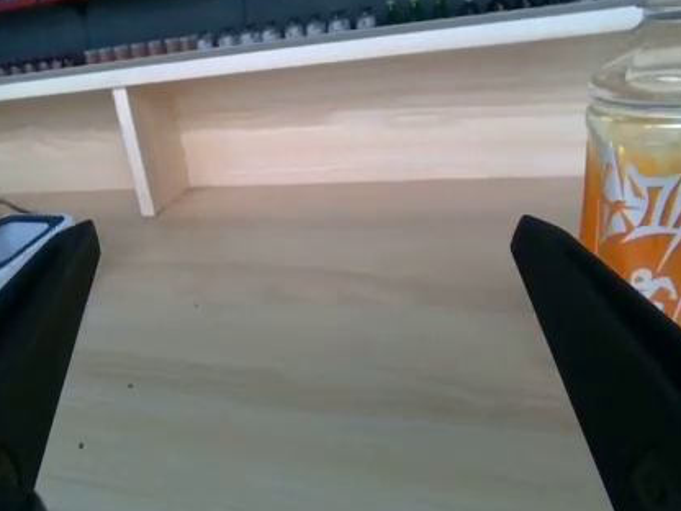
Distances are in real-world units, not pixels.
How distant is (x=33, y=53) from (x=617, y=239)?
2656 millimetres

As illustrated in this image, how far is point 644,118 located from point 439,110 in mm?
381

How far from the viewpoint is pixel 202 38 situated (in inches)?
82.77

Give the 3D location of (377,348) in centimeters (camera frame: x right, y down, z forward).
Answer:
(2.6, 6.6, 38.7)

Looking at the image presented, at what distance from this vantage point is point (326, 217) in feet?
1.97

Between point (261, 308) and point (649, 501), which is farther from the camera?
point (261, 308)

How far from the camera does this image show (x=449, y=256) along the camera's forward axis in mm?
496

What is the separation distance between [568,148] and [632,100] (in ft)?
1.25

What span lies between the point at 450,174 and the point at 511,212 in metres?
0.11

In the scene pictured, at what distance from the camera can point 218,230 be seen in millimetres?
593

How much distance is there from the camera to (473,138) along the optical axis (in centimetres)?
63.5

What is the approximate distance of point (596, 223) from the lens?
29.7cm

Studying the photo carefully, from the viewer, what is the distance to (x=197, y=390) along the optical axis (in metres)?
0.35

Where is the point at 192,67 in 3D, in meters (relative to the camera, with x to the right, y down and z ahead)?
(-0.158, -0.201, 0.563)

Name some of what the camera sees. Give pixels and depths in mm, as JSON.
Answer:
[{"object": "orange bottle", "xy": [675, 177], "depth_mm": 263}]

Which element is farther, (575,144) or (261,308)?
(575,144)

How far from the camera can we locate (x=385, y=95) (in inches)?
24.74

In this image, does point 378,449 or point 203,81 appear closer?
point 378,449
